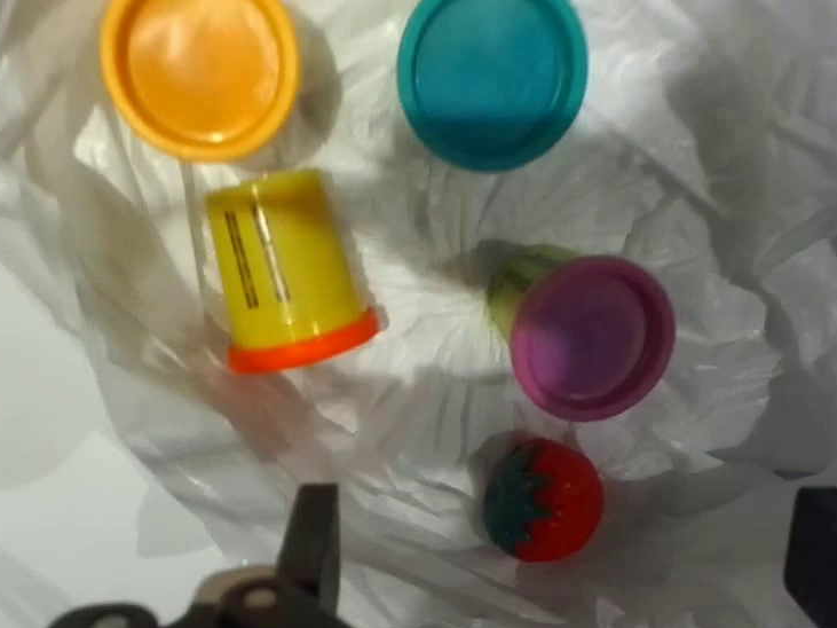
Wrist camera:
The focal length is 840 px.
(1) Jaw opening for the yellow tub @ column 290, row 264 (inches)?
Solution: About 1.6in.
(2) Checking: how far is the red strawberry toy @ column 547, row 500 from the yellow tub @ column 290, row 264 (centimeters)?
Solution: The distance is about 12.2cm.
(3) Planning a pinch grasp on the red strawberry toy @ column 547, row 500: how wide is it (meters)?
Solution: Best guess: 0.044m.
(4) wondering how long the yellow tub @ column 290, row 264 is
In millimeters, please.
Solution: That's around 58mm.
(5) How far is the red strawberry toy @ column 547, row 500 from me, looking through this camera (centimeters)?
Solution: It's roughly 29.5cm from the lens.
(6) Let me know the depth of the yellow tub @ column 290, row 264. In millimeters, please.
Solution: Around 252mm.
